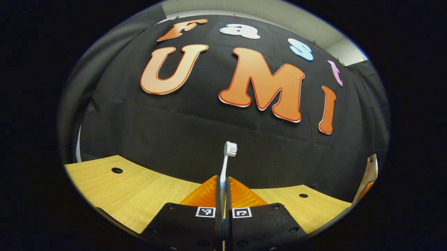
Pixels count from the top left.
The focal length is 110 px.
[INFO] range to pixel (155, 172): 428 mm
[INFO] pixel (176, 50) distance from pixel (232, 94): 402 mm
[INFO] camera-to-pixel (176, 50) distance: 395 mm
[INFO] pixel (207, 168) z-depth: 440 mm
